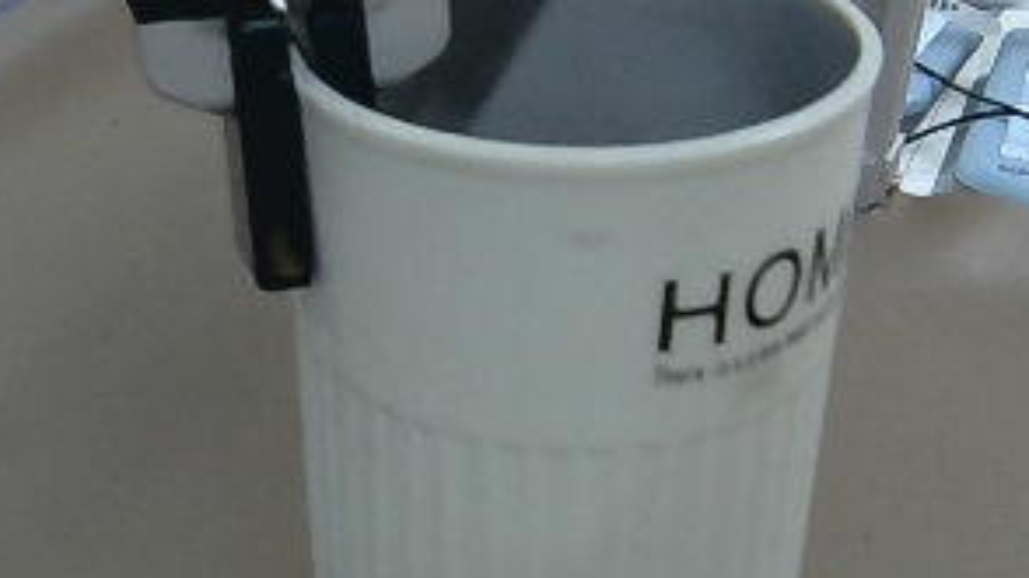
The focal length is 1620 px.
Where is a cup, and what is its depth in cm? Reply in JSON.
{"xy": [565, 317], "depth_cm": 20.3}
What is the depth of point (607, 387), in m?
0.21
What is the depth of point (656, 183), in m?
0.19
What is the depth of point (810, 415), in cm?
22.8
